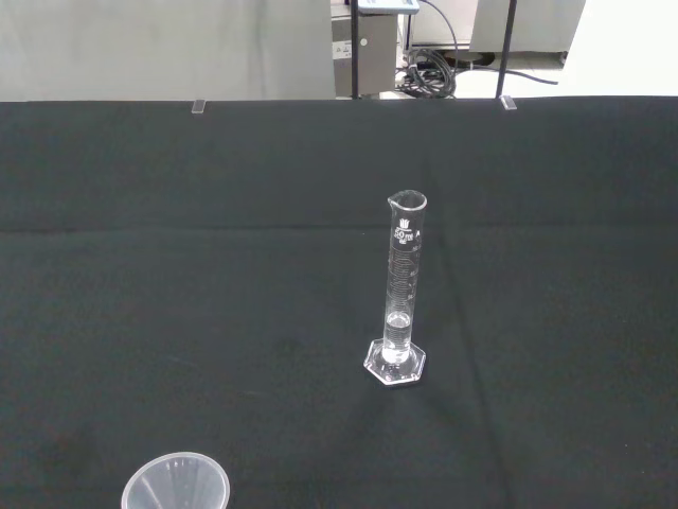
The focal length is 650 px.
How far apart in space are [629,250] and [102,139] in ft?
2.421

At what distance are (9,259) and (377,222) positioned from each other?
0.436 meters

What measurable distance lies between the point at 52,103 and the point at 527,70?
84.59 inches

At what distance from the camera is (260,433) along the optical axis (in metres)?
0.581

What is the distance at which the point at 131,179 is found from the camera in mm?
881

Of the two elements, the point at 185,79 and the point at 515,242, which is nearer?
the point at 515,242

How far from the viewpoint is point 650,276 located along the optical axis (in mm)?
746

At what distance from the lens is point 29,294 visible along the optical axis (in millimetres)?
712

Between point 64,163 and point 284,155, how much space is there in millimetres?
305

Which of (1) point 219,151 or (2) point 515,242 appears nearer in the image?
(2) point 515,242

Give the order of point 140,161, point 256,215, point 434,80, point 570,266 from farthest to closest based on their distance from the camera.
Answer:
point 434,80, point 140,161, point 256,215, point 570,266

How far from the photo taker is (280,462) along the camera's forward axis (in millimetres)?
558

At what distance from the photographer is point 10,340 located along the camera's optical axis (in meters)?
0.660

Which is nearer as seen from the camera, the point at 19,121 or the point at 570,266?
the point at 570,266

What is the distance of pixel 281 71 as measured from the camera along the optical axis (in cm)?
216.8

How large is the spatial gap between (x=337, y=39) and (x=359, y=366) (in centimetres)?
172.5

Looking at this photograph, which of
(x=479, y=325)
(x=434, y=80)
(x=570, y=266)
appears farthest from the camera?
(x=434, y=80)

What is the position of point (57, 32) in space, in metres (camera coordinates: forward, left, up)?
(1.996, 0.868, 0.682)

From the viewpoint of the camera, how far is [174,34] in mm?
2031

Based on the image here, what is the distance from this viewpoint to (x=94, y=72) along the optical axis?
6.918 ft

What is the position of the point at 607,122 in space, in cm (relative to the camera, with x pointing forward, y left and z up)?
(101.7, -41.3, 20.7)

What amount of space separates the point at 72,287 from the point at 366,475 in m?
0.390

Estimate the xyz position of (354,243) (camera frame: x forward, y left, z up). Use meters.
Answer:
(0.784, -0.015, 0.015)
